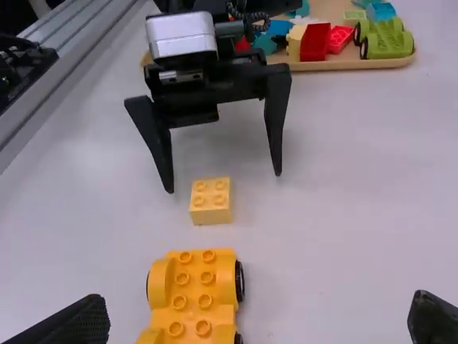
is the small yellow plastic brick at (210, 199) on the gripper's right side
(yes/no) No
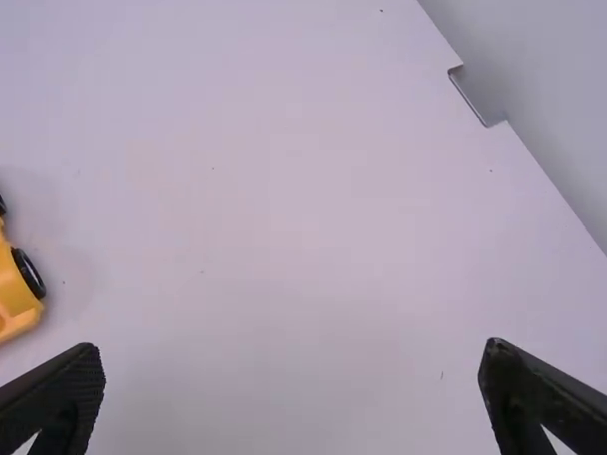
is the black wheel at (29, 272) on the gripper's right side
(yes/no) No
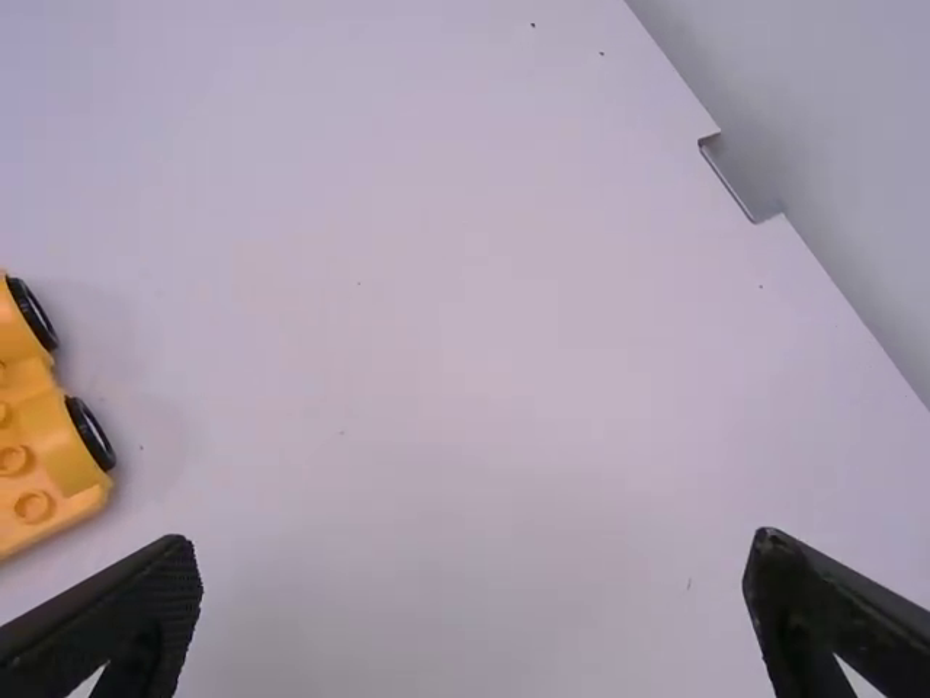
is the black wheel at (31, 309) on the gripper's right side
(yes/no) No
